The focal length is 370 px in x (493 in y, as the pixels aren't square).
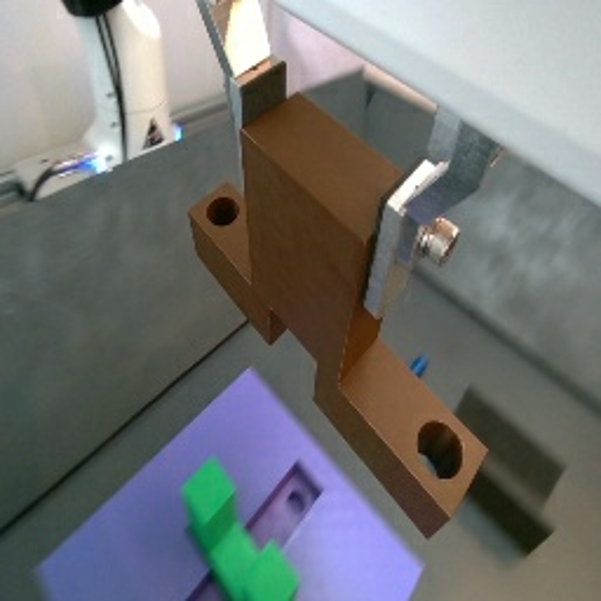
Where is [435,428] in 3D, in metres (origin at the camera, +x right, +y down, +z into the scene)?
(0.067, 0.044, 0.173)

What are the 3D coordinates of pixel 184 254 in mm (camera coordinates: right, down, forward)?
(-140, -47, 471)

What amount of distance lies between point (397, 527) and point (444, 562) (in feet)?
0.170

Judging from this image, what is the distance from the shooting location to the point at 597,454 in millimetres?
471

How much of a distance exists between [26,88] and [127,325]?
53.9cm

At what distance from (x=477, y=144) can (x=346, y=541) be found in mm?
307

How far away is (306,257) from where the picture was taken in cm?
14.6

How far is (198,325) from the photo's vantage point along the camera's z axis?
0.484 meters

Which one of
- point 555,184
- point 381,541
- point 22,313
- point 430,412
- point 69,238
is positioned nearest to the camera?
point 430,412

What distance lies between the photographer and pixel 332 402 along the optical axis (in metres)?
0.186

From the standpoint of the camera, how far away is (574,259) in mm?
540

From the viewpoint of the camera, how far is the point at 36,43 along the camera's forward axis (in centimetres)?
68.6

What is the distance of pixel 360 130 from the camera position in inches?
28.25

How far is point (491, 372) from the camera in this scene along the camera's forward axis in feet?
1.744

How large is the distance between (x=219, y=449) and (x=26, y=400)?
195mm

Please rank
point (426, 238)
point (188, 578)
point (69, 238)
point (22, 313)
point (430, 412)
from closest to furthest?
1. point (426, 238)
2. point (430, 412)
3. point (188, 578)
4. point (22, 313)
5. point (69, 238)

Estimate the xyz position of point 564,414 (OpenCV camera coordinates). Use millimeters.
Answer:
(374, 115, 502)

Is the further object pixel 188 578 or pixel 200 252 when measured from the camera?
pixel 188 578

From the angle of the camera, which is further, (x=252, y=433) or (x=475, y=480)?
(x=475, y=480)

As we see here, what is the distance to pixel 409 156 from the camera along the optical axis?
0.675 metres

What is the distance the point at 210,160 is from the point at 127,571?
1.205 feet

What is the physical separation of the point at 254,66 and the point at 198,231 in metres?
0.103
